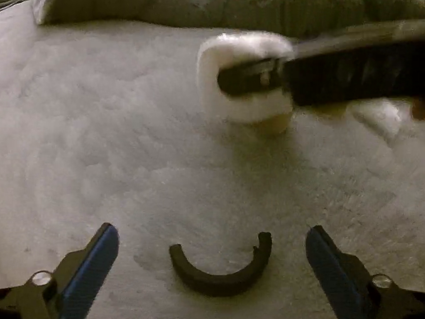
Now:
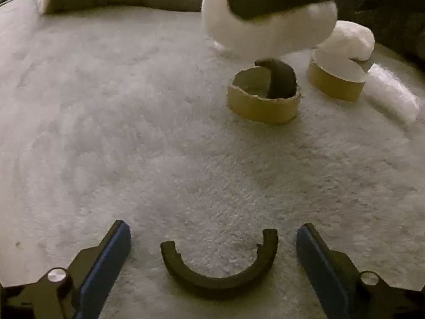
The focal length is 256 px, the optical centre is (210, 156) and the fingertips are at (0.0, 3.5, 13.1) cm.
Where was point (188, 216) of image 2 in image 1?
[191, 222]
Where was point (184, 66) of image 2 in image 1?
[182, 82]
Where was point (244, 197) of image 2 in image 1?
[241, 205]
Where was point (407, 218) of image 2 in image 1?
[389, 222]
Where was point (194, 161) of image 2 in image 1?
[195, 172]
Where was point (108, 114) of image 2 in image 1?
[112, 128]
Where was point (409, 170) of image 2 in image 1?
[391, 178]
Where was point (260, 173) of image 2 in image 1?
[254, 183]
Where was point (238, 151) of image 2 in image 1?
[234, 163]
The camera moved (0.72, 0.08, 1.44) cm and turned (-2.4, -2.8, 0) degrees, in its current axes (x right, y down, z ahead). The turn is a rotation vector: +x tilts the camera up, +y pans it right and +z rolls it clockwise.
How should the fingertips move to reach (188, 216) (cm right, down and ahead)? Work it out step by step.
Same point in image 1: (191, 222)
Lens distortion: small
Corrected for the turn = (191, 222) rotated by (2.4, 2.8, 0) degrees = (204, 211)
Shift in x = 204 - 188 = 16 px
Pixels from centre = 204 - 210 = -6 px
Depth = (focal length * move right - pixels from centre * move ahead) / shift = (256 * 0.72 - (-6) * 1.44) / 16 = (184.32 - (-8.64)) / 16 = 192.96 / 16 = 12.1 cm
Right of the camera = (x - centre x) * depth / focal length = (188 - 210) * 12.1 / 256 = -1.0 cm
Down from the camera = (y - centre y) * depth / focal length = (216 - 156) * 12.1 / 256 = 2.8 cm
From the fingertips = (right, down, depth) - fingertips = (-1.0, 2.8, 12.1) - (0.0, 3.5, 13.1) = (-1.0, -0.7, -1.0) cm
Between the fingers? yes
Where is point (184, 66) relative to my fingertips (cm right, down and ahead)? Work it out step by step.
Same point in image 1: (182, 82)
Lens distortion: small
Corrected for the turn = (182, 82) rotated by (2.4, 2.8, 0) degrees = (194, 71)
Shift in x = 194 - 184 = 10 px
Pixels from centre = 194 - 210 = -16 px
Depth = (focal length * move right - pixels from centre * move ahead) / shift = (256 * 0.72 - (-16) * 1.44) / 10 = (184.32 - (-23.04)) / 10 = 207.36 / 10 = 20.7 cm
Right of the camera: about -2.2 cm
Down from the camera: about -7.6 cm
From the fingertips = (right, down, depth) - fingertips = (-2.2, -7.6, 20.7) - (0.0, 3.5, 13.1) = (-2.2, -11.1, 7.6) cm
Between the fingers? no
